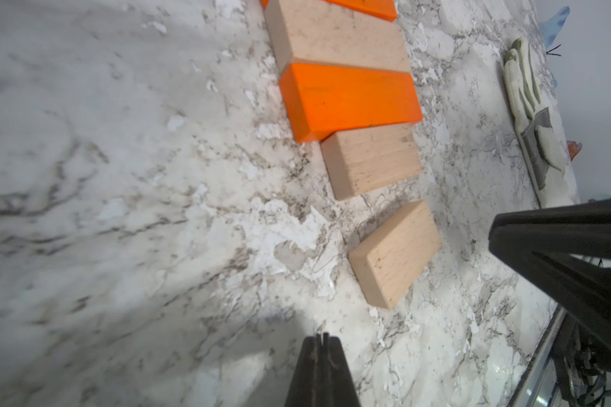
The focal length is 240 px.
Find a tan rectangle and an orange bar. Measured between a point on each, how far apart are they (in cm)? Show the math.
Tan rectangle: at (389, 258), depth: about 11.8 cm
Orange bar: at (333, 98), depth: about 10.9 cm
Gap across the image: about 7.6 cm
Depth gap = 11.8 - 10.9 = 0.9 cm
Distance = sqrt(gap across the image^2 + depth gap^2) = sqrt(7.6^2 + 0.9^2) = 7.7 cm
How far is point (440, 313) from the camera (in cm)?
15.8
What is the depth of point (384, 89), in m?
0.131
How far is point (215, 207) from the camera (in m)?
0.088
